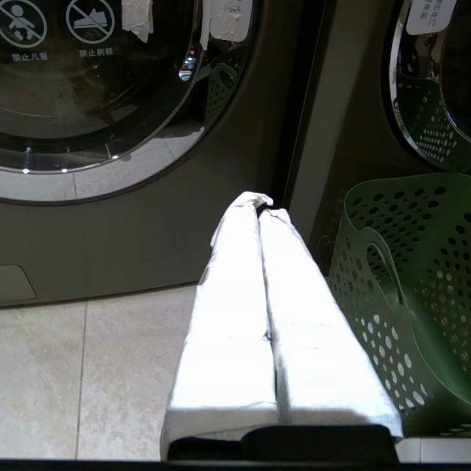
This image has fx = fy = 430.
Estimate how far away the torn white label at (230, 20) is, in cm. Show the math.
Real span ≈ 4.8 cm
Edges: (210, 20), (250, 20)
Span in pixels = 250 − 210 = 40 px
Depth = focal length × real span / span in pixels = 430 × 4.8 / 40 = 51.6 cm
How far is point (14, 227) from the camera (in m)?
0.69
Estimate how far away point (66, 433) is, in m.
0.72
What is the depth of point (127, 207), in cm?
70.5
